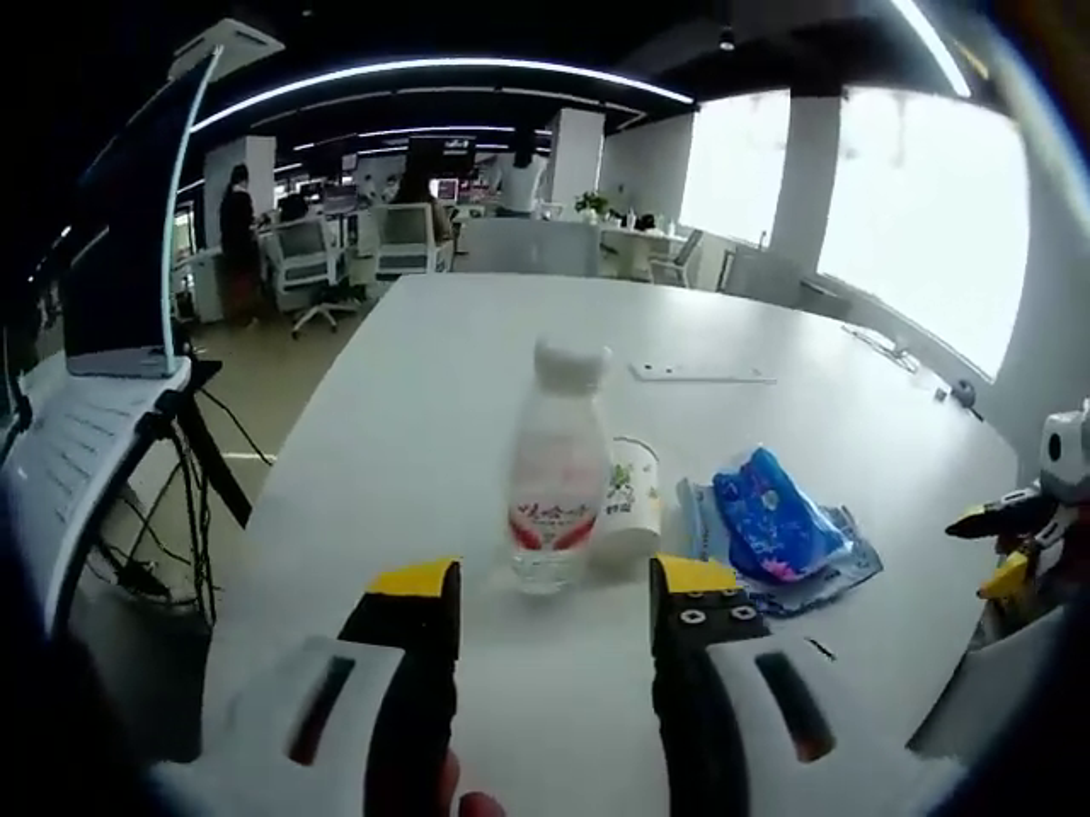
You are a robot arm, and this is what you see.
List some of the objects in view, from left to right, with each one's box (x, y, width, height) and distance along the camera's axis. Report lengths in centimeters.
office chair: [272, 218, 86, 121]; 196.8 cm
office chair: [371, 204, 82, 77]; 217.2 cm
clear plastic bottle: [508, 339, 103, 255]; 15.7 cm
green potted plant: [576, 191, 32, 32]; 318.7 cm
white paper cup: [589, 437, 74, 130]; 22.1 cm
white ruler: [630, 361, 147, 24]; 52.5 cm
office chair: [649, 230, 54, 58]; 303.2 cm
blue tissue pack: [712, 448, 136, 136]; 24.6 cm

